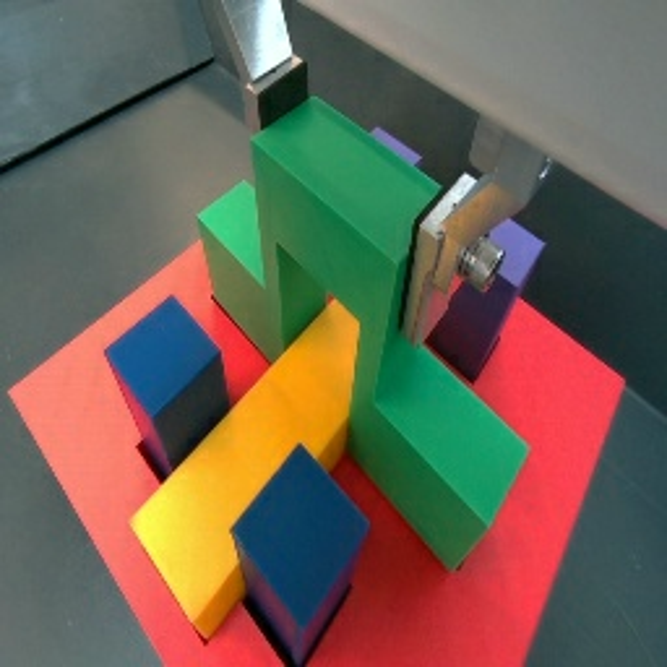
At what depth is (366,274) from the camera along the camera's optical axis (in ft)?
0.380

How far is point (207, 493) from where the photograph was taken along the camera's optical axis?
151 mm

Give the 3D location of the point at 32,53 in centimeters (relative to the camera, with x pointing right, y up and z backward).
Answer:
(-25.9, 18.5, -35.6)

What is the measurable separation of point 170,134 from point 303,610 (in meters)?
0.369

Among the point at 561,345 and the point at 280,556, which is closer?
the point at 280,556

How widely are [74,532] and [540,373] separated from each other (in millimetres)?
262

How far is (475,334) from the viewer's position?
20.2cm

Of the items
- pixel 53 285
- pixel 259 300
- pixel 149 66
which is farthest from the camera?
pixel 149 66

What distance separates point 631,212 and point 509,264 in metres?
0.137

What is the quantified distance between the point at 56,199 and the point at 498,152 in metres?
0.363

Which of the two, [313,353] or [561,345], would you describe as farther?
[561,345]

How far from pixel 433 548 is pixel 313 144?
124 mm

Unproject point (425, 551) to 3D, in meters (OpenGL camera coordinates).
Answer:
(0.043, -0.071, -0.175)

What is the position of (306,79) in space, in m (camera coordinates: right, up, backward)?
(-0.007, 0.064, -0.137)

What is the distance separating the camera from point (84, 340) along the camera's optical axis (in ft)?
0.693

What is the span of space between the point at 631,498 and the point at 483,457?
0.608 ft

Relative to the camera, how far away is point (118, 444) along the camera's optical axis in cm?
18.6

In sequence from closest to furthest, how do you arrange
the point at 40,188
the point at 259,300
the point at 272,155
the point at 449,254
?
the point at 449,254, the point at 272,155, the point at 259,300, the point at 40,188

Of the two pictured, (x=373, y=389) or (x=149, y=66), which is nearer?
(x=373, y=389)

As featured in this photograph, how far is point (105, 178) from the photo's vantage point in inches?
13.80

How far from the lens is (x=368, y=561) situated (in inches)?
6.74

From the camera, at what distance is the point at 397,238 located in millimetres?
109

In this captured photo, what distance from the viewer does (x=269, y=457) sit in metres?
0.159
